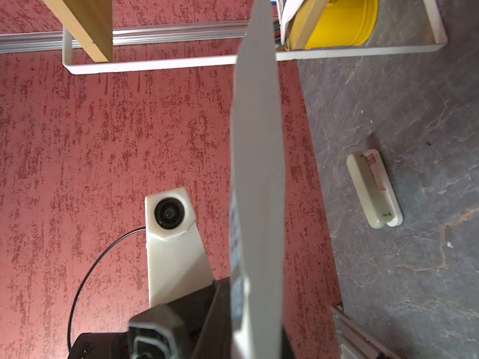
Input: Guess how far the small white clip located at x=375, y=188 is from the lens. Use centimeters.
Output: 37.2
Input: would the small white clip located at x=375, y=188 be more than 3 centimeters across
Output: yep
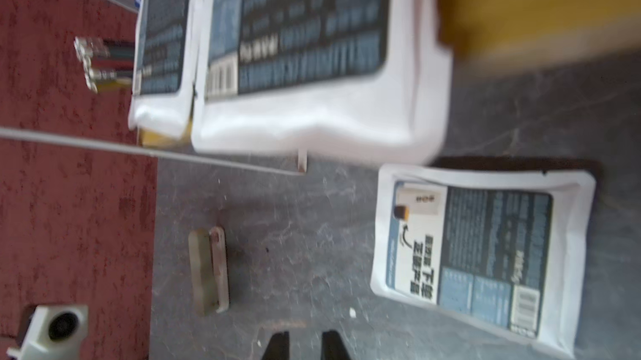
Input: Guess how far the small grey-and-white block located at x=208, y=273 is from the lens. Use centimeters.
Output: 37.3
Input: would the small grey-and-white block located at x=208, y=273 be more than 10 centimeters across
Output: nope
